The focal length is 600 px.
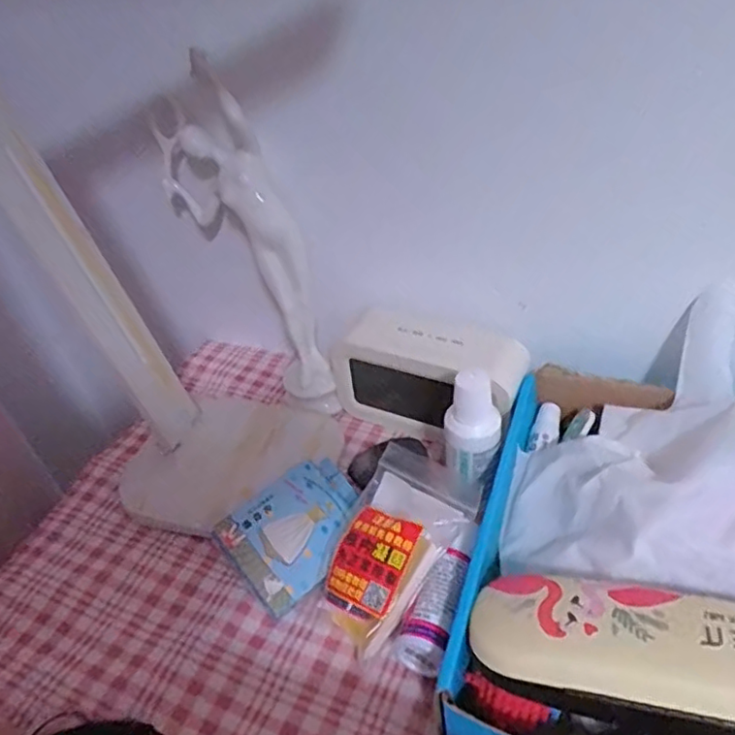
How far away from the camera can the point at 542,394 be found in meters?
0.40

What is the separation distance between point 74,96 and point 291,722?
405mm

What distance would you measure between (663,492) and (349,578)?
165 millimetres

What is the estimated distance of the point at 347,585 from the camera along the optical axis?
1.044ft

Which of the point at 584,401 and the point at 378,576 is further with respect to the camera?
the point at 584,401

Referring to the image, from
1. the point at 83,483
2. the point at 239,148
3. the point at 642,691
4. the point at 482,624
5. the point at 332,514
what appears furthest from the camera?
the point at 83,483

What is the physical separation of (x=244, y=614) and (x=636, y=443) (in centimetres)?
25.0

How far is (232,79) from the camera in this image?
0.36m

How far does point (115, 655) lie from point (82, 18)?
1.146ft

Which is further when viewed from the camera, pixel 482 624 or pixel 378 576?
pixel 378 576

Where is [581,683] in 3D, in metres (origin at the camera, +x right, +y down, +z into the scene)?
(0.086, 0.126, 0.242)

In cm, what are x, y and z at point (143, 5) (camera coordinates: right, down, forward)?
(-14.3, -23.2, 38.7)

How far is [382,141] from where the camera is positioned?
421 mm

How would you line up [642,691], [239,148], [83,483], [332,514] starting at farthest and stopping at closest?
[83,483], [239,148], [332,514], [642,691]

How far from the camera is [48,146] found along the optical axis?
1.502 feet

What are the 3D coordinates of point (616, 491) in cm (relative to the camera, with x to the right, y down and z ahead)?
(12.9, 6.4, 31.3)

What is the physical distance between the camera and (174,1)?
1.401 feet

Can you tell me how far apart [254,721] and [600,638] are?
181mm

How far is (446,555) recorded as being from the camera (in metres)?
0.32

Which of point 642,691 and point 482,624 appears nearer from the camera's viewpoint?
point 642,691

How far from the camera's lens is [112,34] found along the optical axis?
0.37m

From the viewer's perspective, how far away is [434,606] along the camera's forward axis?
302 millimetres

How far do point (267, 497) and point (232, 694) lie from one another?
0.10m
